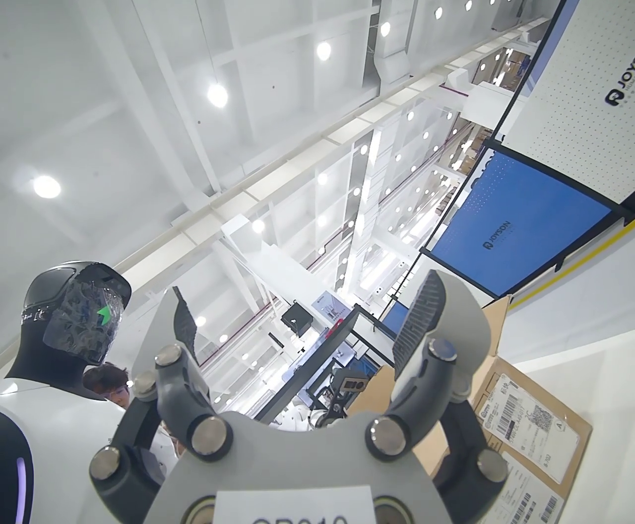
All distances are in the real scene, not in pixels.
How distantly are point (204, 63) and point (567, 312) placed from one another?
4.479 meters

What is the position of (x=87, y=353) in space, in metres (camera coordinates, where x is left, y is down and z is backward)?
(0.400, 0.169, -0.403)

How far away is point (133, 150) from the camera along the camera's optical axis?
3004 mm

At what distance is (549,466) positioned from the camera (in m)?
0.263

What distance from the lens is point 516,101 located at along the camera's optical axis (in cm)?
166.2

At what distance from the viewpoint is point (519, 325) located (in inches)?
84.25

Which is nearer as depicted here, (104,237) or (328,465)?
(328,465)

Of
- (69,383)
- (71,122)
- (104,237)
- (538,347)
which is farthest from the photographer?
(104,237)

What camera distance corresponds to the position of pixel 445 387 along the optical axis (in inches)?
2.66

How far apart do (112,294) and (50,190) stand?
3600 mm

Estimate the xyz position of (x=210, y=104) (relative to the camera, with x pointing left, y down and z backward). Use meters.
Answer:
(1.424, -2.101, -3.205)

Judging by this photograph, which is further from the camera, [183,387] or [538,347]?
[538,347]

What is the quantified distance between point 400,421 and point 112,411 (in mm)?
532

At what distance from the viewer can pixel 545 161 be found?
5.834 ft

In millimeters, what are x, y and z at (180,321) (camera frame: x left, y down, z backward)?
(54, 26, -96)

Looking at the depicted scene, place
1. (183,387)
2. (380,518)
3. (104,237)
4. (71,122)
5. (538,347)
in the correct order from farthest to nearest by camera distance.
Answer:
1. (104,237)
2. (71,122)
3. (538,347)
4. (183,387)
5. (380,518)

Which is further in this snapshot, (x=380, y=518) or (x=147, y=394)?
(x=147, y=394)

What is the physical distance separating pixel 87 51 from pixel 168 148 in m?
1.227

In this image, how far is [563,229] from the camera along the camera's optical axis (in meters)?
1.995

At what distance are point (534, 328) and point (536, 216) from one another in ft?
3.288

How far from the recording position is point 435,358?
72mm

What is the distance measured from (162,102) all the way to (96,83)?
677 millimetres

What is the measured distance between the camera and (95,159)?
9.214 ft
